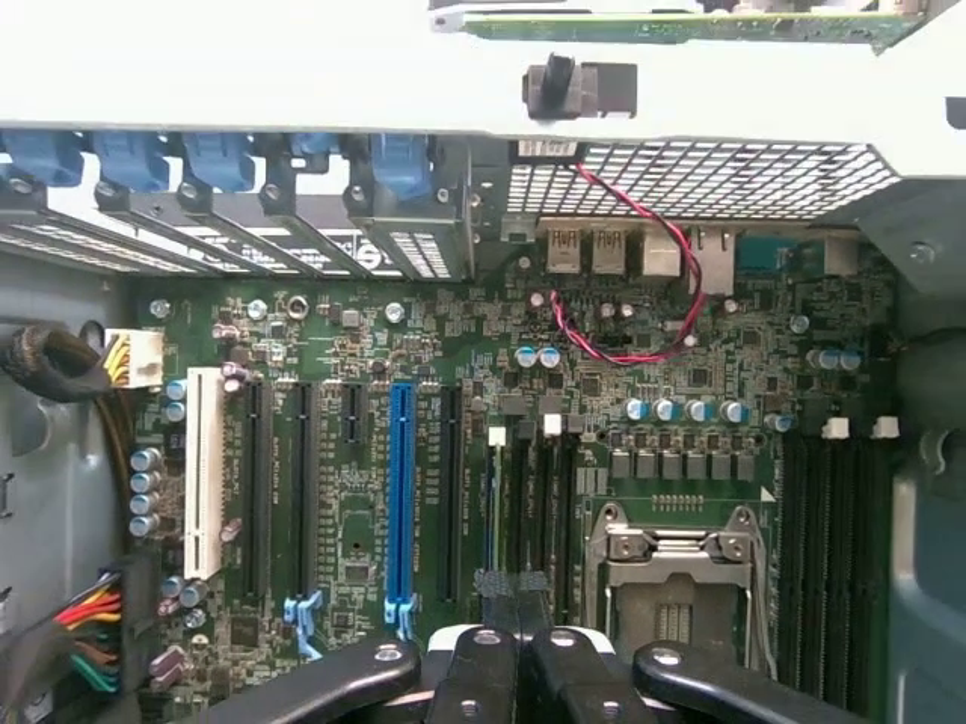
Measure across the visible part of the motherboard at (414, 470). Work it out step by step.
Actual size ≈ 30.4 cm
Endpoints: (144, 488), (867, 441)
Size in pixels = √((867 − 144)² + (488 − 441)²) = 725 px
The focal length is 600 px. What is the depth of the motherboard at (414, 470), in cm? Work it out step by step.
Distance from the camera = focal length × actual size ÷ size in pixels = 600 × 30.4 ÷ 725 = 25.2 cm
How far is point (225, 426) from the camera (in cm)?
25.3
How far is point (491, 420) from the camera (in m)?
0.253
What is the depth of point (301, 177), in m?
0.144
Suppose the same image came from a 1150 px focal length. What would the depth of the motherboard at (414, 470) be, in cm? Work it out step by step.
Distance from the camera = focal length × actual size ÷ size in pixels = 1150 × 30.4 ÷ 725 = 48.2 cm
